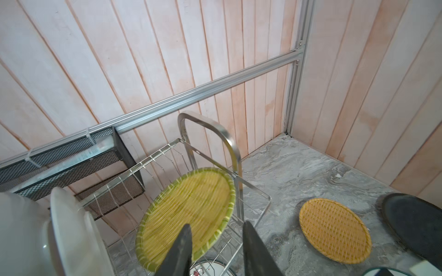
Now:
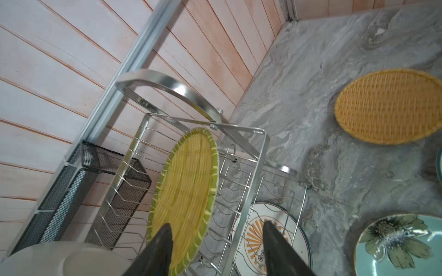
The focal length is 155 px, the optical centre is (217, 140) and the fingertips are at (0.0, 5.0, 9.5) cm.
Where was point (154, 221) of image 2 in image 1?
[147, 222]
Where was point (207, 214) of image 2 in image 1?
[218, 232]
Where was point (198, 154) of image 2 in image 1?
[212, 187]
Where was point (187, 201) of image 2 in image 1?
[190, 219]
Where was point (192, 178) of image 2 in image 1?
[200, 203]
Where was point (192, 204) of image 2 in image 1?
[196, 223]
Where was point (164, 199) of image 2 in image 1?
[163, 209]
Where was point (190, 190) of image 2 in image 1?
[195, 211]
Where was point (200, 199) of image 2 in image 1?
[206, 221]
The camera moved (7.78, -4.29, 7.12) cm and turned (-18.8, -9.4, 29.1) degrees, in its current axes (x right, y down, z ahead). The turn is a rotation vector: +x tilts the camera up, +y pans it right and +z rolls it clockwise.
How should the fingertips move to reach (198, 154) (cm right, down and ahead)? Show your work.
Match in image 1: (212, 187)
Lens distortion: small
With the camera's turn undone = (212, 187) rotated by (18.8, 9.4, -29.1) degrees = (247, 127)
Parallax in x = 247 - 198 = 49 px
Pixels from centre = 247 - 217 = 30 px
Depth = (focal length × move right - pixels from centre × move ahead) / parallax = (155 × 7.78 - 30 × 7.12) / 49 = (1205.9 - 213.6) / 49 = 992.3 / 49 = 20.3 cm
Right of the camera = (x - centre x) × depth / focal length = (198 - 217) × 20.3 / 155 = -2.5 cm
Down from the camera = (y - centre y) × depth / focal length = (154 - 140) × 20.3 / 155 = 1.8 cm
From the fingertips = (right, down, depth) - fingertips = (-2.5, 1.8, 20.3) - (0.0, 5.0, 9.5) = (-2.5, -3.2, 10.8) cm
Is that point where the fingertips would close? no
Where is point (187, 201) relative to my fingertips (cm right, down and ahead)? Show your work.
Match in image 1: (190, 219)
Lens distortion: small
With the camera's turn undone = (190, 219) rotated by (18.8, 9.4, -29.1) degrees = (242, 161)
Parallax in x = 242 - 187 = 55 px
Pixels from centre = 242 - 217 = 25 px
Depth = (focal length × move right - pixels from centre × move ahead) / parallax = (155 × 7.78 - 25 × 7.12) / 55 = (1205.9 - 178) / 55 = 1027.9 / 55 = 18.7 cm
Right of the camera ≈ -3.6 cm
Down from the camera ≈ 6.9 cm
From the fingertips = (right, down, depth) - fingertips = (-3.6, 6.9, 18.7) - (0.0, 5.0, 9.5) = (-3.6, 1.9, 9.2) cm
Is that point where the fingertips would close? no
